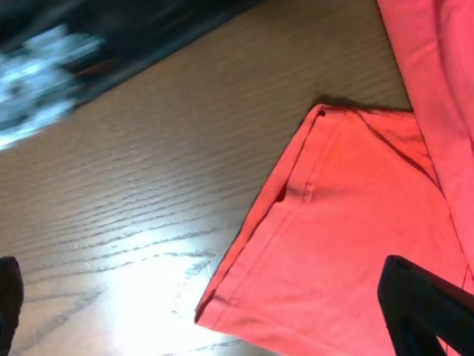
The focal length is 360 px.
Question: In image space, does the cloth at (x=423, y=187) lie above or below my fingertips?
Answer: In the 2D image, the cloth at (x=423, y=187) is above the fingertips.

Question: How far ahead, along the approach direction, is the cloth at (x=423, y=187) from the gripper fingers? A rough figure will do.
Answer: About 6 inches, forward only.

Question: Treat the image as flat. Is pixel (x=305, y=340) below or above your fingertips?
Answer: Pixel (x=305, y=340) appears below the fingertips in the image.

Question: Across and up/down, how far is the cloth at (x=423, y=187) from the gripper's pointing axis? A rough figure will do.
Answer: It's 6 inches to the right and 2 inches down.

